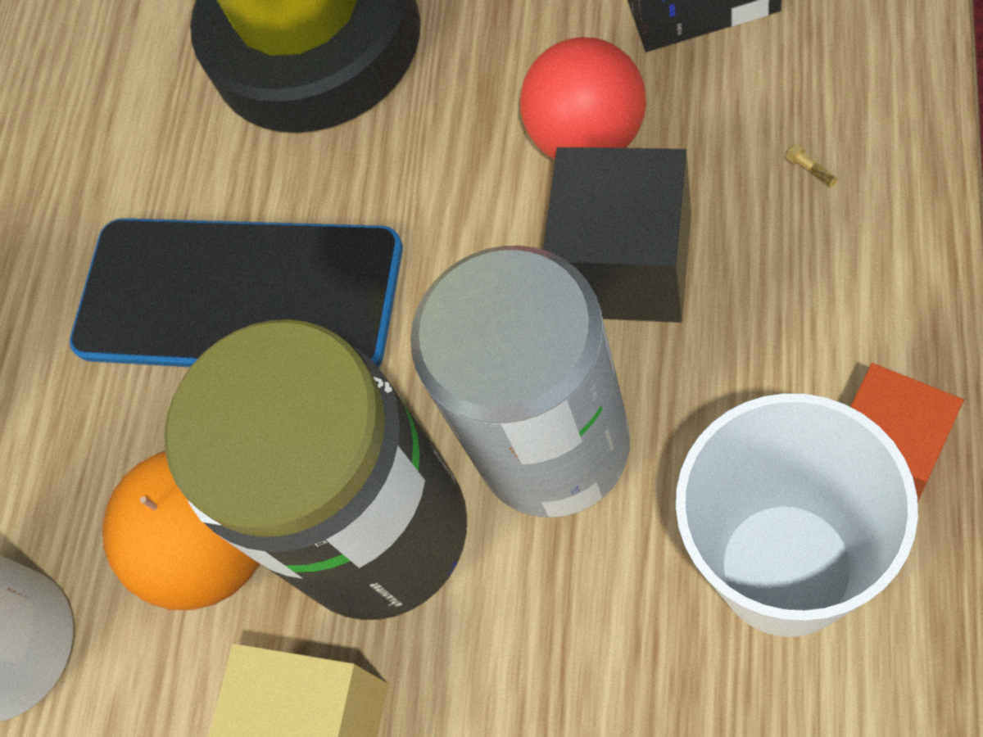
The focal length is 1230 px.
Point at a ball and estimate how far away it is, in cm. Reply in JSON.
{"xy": [582, 97], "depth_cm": 52.7}
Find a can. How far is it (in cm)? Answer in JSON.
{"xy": [524, 377], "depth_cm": 40.5}
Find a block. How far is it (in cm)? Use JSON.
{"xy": [624, 227], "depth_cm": 49.7}
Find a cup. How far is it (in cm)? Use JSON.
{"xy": [796, 511], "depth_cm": 49.0}
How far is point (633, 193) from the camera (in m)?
0.502
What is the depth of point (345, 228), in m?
0.576
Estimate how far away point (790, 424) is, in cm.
43.2
